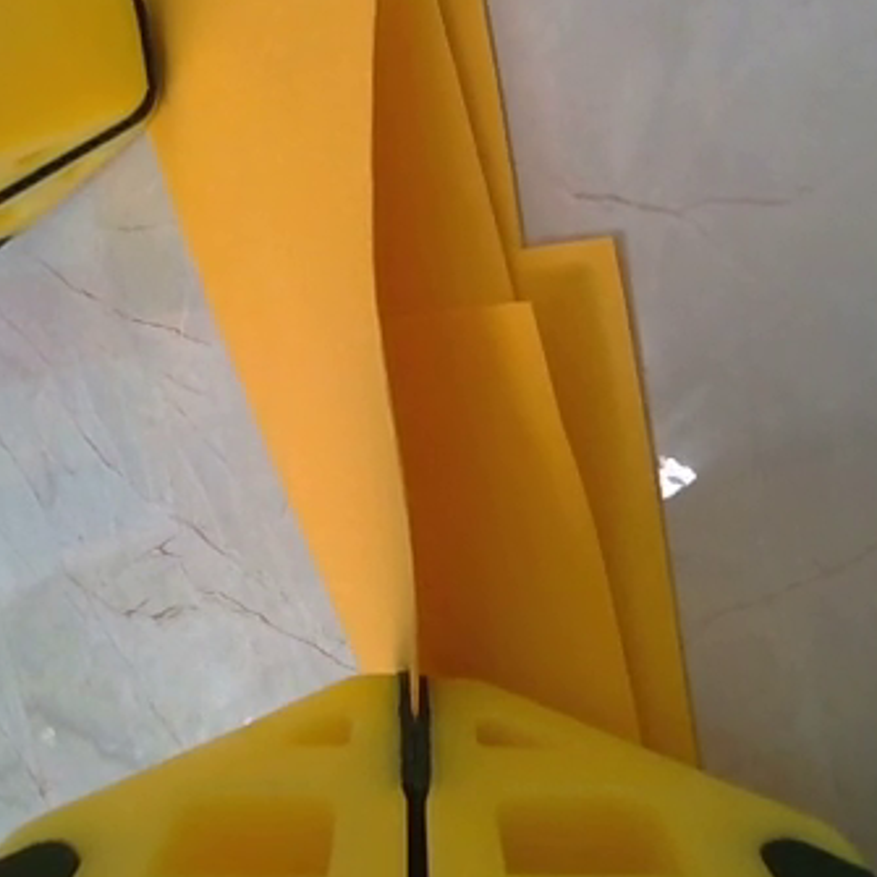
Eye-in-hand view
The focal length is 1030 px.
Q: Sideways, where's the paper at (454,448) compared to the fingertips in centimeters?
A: 0.3 cm to the right
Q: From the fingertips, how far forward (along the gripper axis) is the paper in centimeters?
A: Approximately 0.8 cm
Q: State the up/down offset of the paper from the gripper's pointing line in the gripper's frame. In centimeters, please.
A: 2.5 cm up
